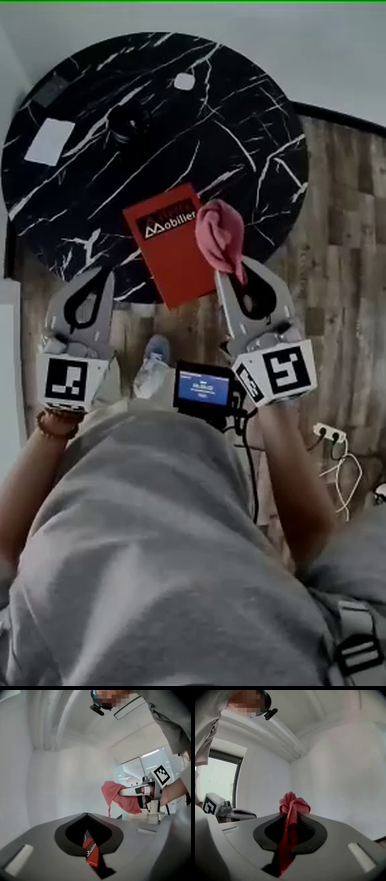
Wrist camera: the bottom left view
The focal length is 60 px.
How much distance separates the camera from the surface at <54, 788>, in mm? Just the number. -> 793
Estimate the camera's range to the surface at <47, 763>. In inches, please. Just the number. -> 30.1
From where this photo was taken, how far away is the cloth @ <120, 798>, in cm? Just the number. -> 20.3
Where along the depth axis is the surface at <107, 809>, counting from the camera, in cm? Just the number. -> 146.5
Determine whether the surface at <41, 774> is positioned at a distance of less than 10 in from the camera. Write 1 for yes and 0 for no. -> 0
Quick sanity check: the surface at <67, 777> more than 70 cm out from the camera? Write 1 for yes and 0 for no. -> 1
